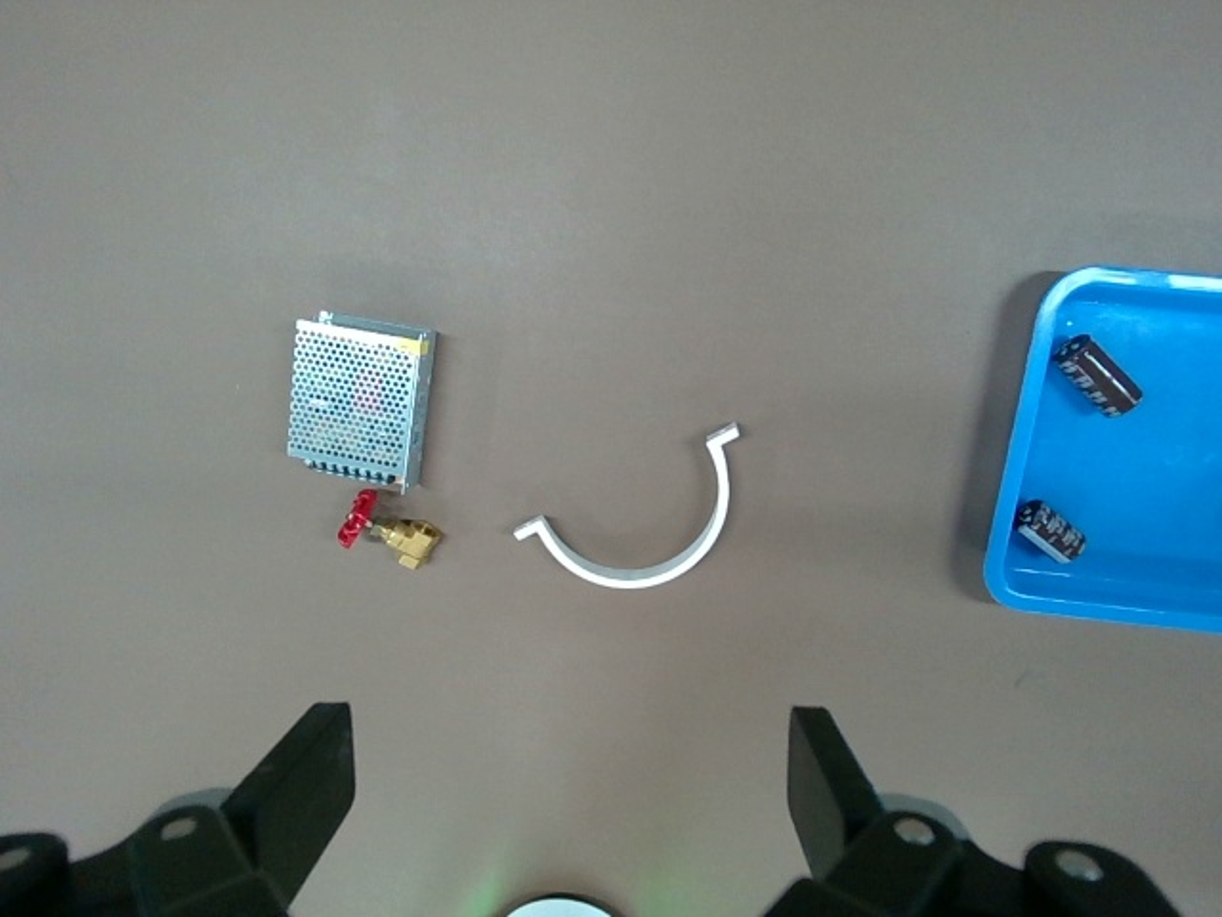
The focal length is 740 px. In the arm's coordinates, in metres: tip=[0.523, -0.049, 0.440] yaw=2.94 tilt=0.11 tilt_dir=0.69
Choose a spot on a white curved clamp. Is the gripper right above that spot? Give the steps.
White curved clamp: at (583, 568)
Where the gripper would land: (643, 445)
Offset right in the picture ≈ -0.051 m
Offset up in the picture ≈ -0.098 m
Picture right, in the arm's axes = (cos(yaw), sin(yaw)) = (cos(2.94), sin(2.94)) = (-0.980, 0.200)
Picture up, in the arm's axes = (-sin(yaw), cos(yaw)) = (-0.200, -0.980)
Move = offset right × picture right + offset up × picture up = -0.051 × (-0.980, 0.200) + (-0.098) × (-0.200, -0.980) = (0.070, 0.086) m
New position = tip + move = (0.523, -0.049) + (0.070, 0.086) = (0.593, 0.037) m
Length of the move = √(0.070² + 0.086²) = 0.111 m
Lined up (within 0.02 m)? 0.111 ≥ 0.02, so no
